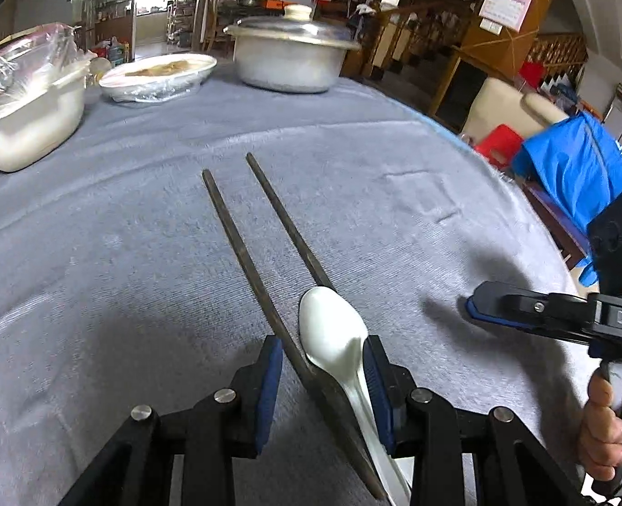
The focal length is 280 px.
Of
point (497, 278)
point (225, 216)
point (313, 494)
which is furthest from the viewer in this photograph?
point (497, 278)

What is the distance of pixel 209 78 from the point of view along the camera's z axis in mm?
382

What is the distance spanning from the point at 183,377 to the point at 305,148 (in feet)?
0.746

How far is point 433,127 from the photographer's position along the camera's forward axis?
43.2cm

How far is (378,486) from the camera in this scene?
0.308 feet

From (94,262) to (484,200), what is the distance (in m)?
0.391

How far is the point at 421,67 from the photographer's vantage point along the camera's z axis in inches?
100.44

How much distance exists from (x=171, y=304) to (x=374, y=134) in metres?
0.309

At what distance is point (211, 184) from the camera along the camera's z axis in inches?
7.97

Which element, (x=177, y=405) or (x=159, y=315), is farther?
(x=159, y=315)

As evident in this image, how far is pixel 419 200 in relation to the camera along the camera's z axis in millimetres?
250

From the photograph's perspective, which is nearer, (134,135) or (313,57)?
(134,135)

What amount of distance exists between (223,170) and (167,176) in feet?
0.158

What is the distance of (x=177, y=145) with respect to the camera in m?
0.231

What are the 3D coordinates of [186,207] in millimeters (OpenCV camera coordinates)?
(-88, -33, 182)

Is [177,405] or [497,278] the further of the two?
[497,278]

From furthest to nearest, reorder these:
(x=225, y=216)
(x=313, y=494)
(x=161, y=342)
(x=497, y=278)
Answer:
(x=497, y=278), (x=225, y=216), (x=161, y=342), (x=313, y=494)

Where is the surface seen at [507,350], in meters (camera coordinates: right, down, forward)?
(0.145, 0.069, 0.159)

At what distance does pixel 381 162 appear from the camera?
0.281 meters

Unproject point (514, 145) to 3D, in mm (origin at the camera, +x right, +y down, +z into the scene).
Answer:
(1172, -654, 1222)

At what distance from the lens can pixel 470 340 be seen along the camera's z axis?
0.159 metres

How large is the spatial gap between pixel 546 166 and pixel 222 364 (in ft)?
4.652

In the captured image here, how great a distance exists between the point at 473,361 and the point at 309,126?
28.8cm
